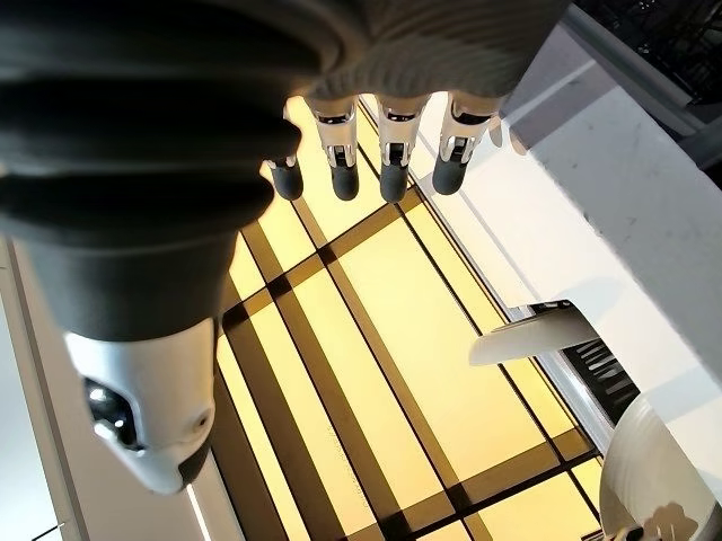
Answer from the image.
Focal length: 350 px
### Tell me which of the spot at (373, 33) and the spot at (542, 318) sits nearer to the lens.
the spot at (373, 33)

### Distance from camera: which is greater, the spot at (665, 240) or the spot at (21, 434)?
the spot at (21, 434)

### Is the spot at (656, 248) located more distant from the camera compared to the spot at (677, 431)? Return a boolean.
false

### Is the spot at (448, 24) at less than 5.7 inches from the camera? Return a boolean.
true

